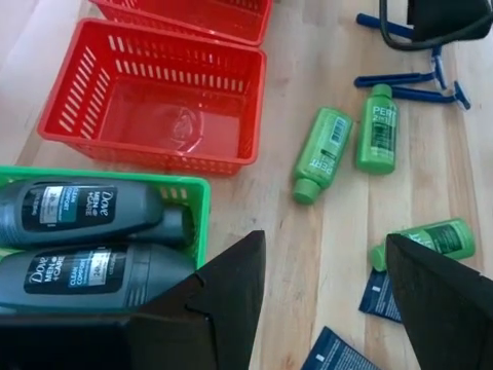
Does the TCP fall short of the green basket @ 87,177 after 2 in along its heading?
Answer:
Yes.
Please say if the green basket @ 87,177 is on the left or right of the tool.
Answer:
Left.
